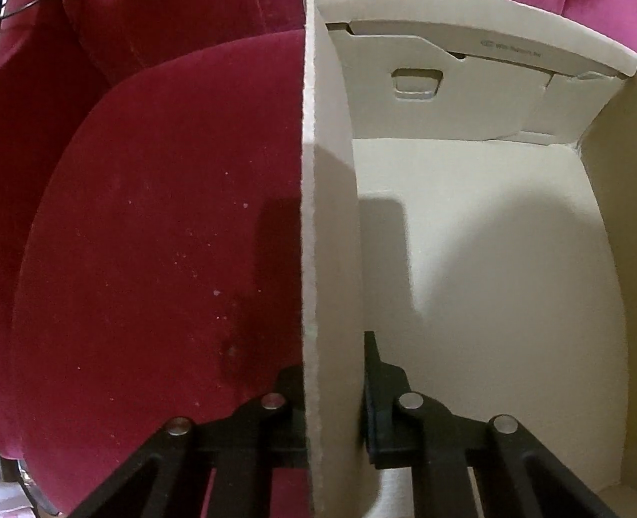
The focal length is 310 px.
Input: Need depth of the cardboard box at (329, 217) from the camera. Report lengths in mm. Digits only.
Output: 75
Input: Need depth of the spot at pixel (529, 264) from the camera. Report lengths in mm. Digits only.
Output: 159
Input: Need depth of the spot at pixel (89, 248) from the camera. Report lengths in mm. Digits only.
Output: 215
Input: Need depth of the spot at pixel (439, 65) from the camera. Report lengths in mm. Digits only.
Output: 136
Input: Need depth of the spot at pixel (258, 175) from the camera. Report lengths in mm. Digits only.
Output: 209
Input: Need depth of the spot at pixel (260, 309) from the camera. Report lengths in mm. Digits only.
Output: 175
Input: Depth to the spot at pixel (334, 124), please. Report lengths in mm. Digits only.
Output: 94
